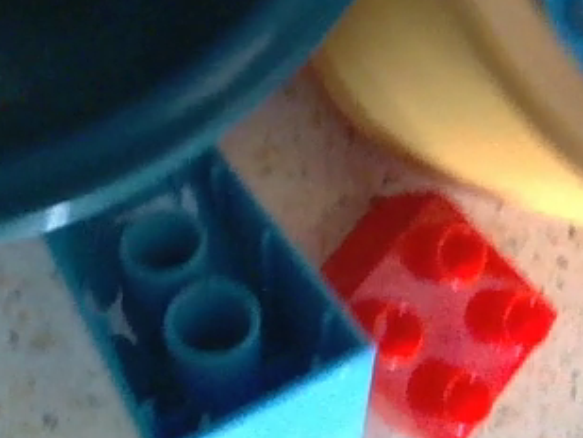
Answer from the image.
- depth order the red brick at pixel (436, 316) vs the blue brick at pixel (225, 389) - farther: the red brick
- distant one of the spot at (300, 82), the spot at (238, 219): the spot at (300, 82)
- the spot at (131, 267) depth (from camera): 10.5 cm
- measured depth of the spot at (16, 51): 10.9 cm
- foreground pick, the spot at (346, 46) vs the spot at (334, 146): the spot at (346, 46)
